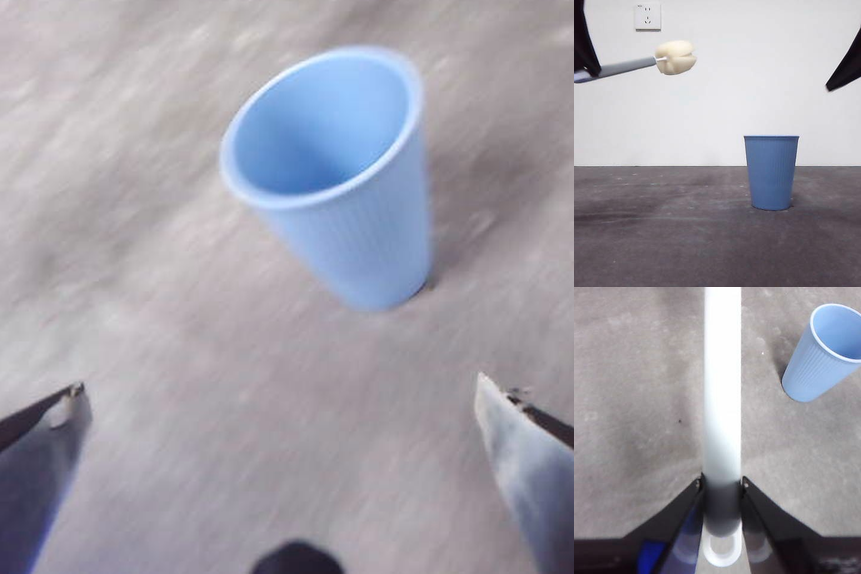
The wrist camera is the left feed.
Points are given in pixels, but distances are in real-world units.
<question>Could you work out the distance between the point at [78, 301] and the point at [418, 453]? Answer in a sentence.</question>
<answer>I'd say 25.4 cm.</answer>
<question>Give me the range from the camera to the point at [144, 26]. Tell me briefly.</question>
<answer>Estimated at 56.3 cm.</answer>
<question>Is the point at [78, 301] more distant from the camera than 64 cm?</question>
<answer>no</answer>
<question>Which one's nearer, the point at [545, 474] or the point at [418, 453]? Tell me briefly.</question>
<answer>The point at [545, 474], by the look of it.</answer>
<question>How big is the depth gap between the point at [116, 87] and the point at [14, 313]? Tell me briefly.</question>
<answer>Around 11.0 cm deeper.</answer>
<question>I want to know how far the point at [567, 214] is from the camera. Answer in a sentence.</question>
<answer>The depth is 28.5 cm.</answer>
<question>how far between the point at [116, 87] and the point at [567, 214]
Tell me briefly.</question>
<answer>Roughly 40.6 cm.</answer>
